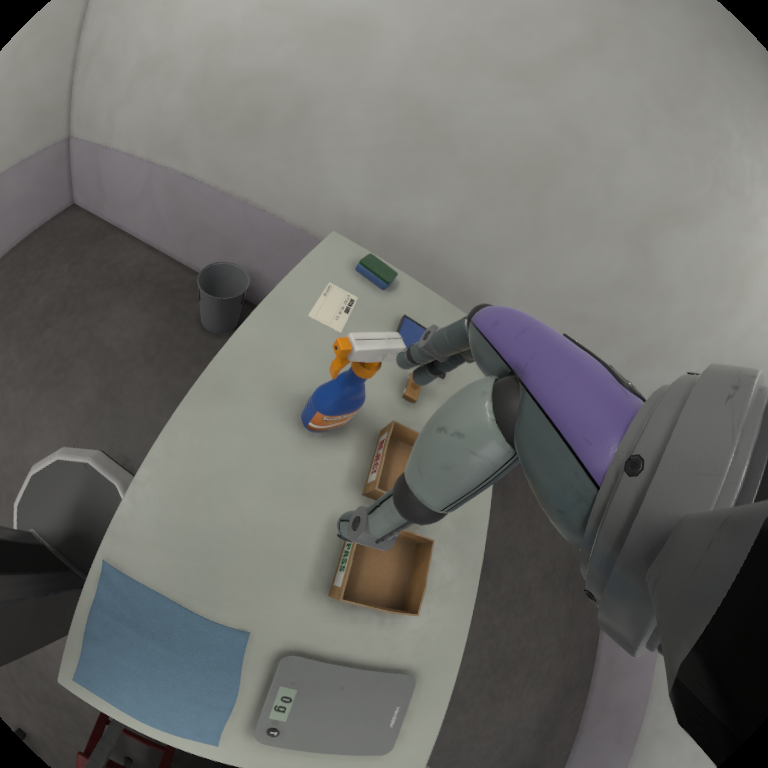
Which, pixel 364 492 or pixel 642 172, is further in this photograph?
pixel 642 172

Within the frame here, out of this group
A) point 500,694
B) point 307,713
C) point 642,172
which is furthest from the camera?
point 500,694

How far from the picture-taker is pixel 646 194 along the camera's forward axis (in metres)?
0.611

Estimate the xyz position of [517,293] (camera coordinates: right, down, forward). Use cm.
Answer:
(52.3, -35.4, 108.7)

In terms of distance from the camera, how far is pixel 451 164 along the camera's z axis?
0.797 metres

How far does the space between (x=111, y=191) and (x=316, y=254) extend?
1.705 metres

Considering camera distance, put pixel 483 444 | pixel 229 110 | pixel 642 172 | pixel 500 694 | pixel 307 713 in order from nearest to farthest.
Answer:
pixel 483 444, pixel 307 713, pixel 642 172, pixel 229 110, pixel 500 694

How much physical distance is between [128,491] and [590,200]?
134.5cm

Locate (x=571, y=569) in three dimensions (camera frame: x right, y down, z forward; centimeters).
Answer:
(135.5, 134.0, 163.8)

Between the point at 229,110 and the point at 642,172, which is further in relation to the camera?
the point at 229,110

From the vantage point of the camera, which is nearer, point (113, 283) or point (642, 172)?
point (642, 172)

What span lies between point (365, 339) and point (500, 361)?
23.8cm

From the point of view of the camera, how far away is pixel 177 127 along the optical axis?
779mm

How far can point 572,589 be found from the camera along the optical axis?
1552 mm

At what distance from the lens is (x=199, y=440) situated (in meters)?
0.384

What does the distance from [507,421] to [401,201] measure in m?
1.084

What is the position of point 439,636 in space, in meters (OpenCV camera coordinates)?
(0.094, 0.426, 0.388)

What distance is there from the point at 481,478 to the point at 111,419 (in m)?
1.391

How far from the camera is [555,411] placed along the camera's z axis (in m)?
0.061

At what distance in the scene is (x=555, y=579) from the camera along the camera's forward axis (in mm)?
1531

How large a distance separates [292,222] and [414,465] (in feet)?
4.189

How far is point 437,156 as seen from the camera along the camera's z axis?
2.585 ft

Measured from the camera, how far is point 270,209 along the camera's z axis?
1068 millimetres
